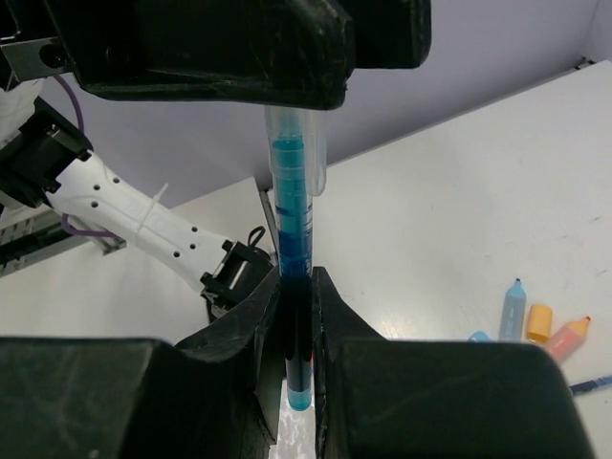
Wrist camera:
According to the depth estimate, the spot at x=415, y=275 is 53.1 centimeters from the camera.
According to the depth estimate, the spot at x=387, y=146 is 70.5 centimeters from the camera.
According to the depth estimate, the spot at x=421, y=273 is 53.2 centimeters from the camera.
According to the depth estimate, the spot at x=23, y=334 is 63.4 centimeters from the camera.
